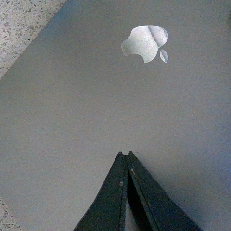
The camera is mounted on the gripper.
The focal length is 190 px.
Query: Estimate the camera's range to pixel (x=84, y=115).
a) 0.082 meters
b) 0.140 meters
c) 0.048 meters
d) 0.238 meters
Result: b
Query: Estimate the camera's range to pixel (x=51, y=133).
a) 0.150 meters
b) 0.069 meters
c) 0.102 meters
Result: a
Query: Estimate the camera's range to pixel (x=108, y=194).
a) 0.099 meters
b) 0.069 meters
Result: b
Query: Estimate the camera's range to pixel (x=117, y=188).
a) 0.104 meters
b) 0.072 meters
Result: b
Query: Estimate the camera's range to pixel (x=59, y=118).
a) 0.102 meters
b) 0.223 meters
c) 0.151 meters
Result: c
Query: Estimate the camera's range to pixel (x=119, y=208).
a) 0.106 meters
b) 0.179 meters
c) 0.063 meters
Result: c
